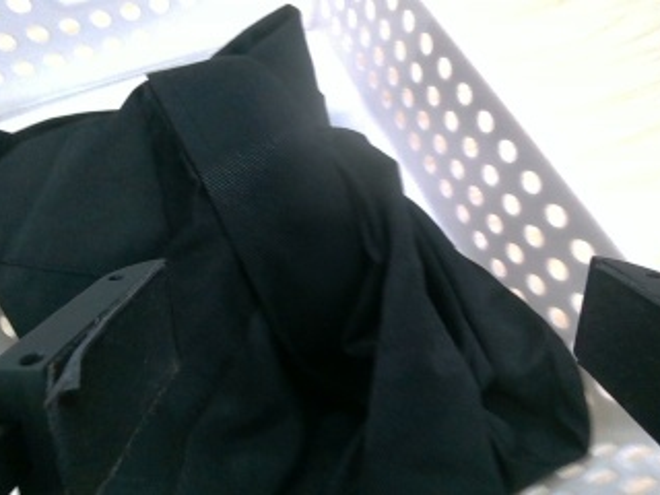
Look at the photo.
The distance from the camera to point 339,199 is 12 centimetres.
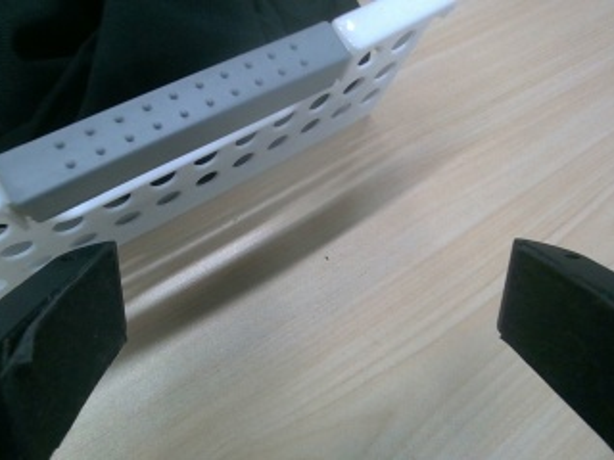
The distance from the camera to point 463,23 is 23 centimetres.
